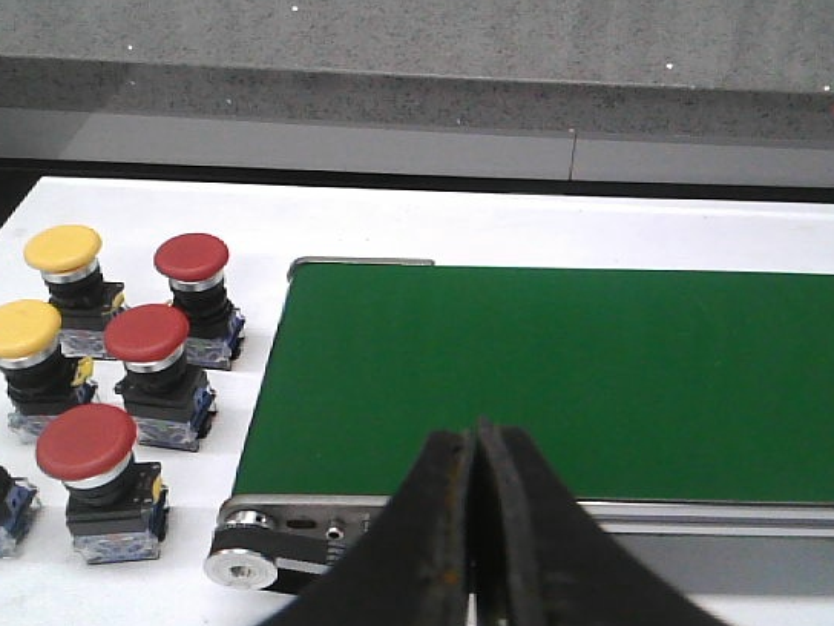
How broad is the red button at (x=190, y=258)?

0.037 m.

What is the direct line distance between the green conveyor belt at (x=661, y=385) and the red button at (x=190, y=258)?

0.251 m.

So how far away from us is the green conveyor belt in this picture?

0.354 m.

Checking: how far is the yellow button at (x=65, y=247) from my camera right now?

0.404 m.

